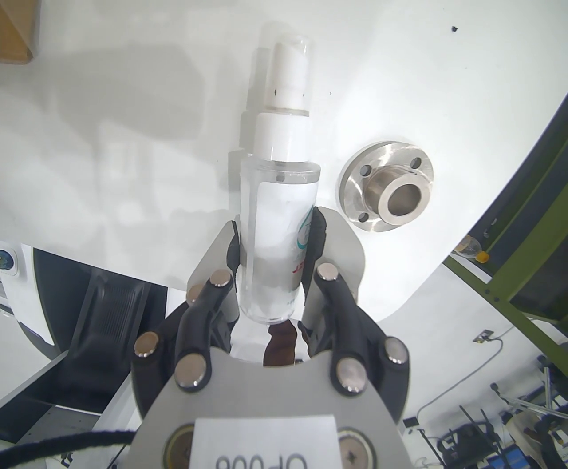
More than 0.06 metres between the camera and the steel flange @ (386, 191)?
Yep
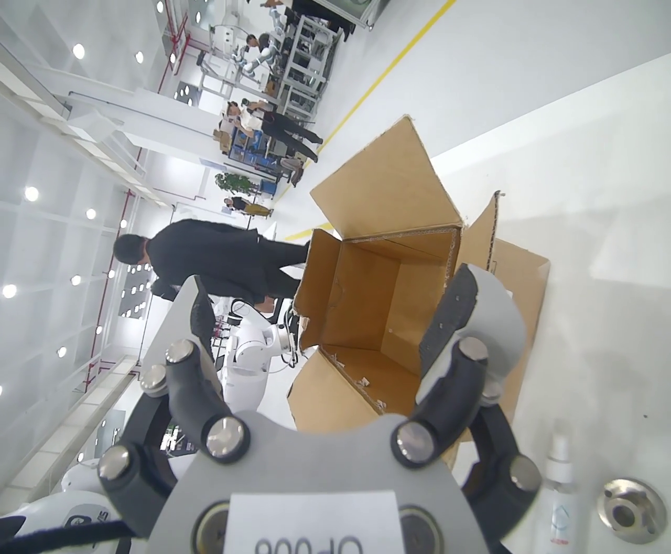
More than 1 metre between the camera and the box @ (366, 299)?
Nope
